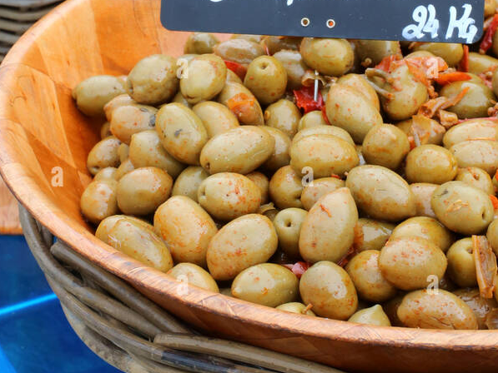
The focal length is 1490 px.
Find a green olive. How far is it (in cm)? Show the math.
Location: (435, 310)
Opposite edges: (399, 305), (475, 318)
Apparent size = sqrt((475 - 399)**2 + (318 - 305)**2) = 77 px
Real size ~ 2.5 cm
Distance = focal length * real size / apparent size = 1490 * 2.5 / 77 = 48.4 cm
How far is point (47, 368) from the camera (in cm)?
57.5
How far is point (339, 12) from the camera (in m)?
0.540
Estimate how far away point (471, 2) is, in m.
0.535
